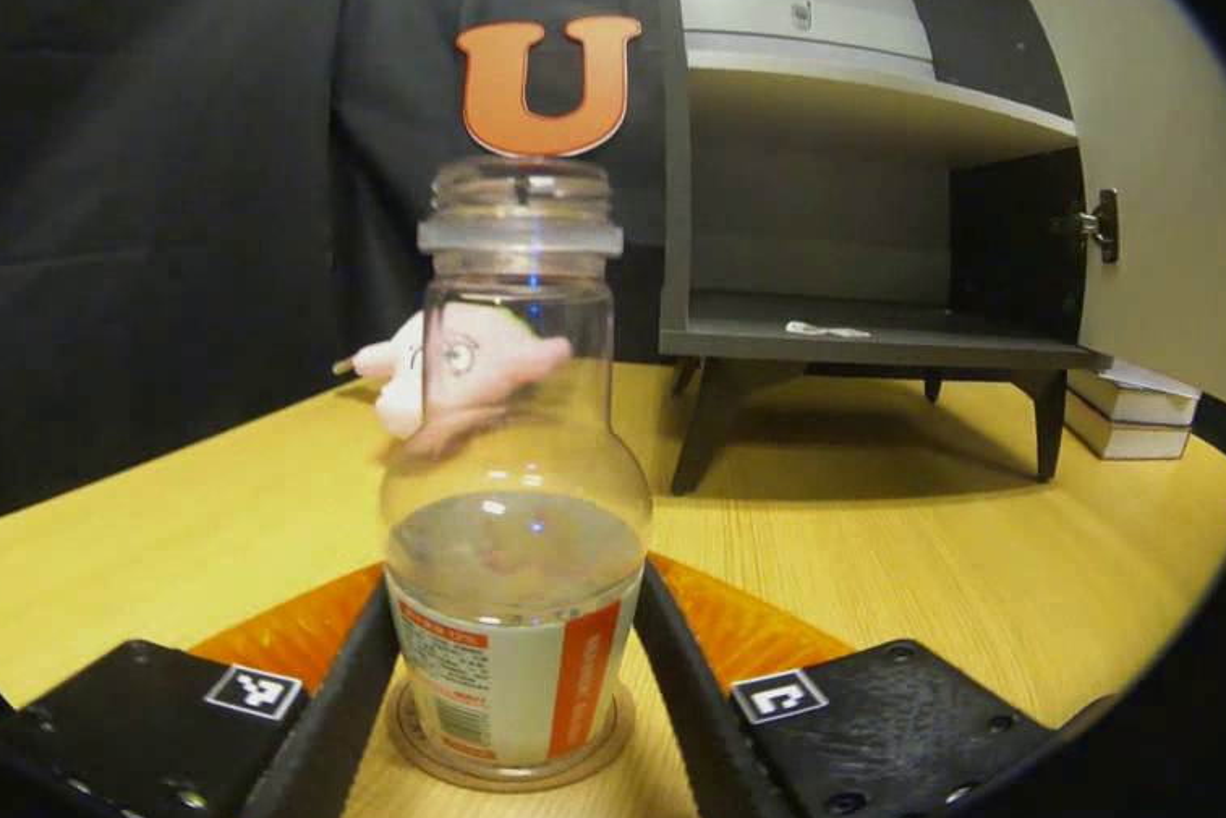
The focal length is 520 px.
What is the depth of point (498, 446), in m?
0.092
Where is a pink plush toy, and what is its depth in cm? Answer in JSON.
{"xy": [498, 357], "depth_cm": 9.2}
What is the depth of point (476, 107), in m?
0.728
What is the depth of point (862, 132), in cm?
35.1
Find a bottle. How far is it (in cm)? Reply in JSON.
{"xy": [512, 494], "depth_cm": 8.8}
